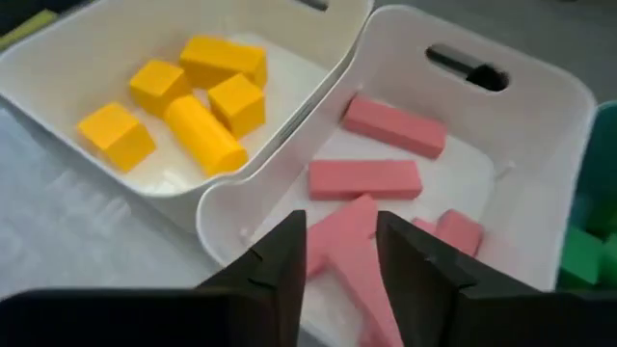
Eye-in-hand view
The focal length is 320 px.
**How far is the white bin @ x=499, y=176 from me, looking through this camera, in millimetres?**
232 mm

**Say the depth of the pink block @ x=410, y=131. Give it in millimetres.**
237 mm

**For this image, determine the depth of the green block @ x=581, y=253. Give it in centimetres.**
17.9 cm

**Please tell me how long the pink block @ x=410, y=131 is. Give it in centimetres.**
7.7 cm

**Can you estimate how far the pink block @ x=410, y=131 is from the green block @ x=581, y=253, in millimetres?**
127 mm

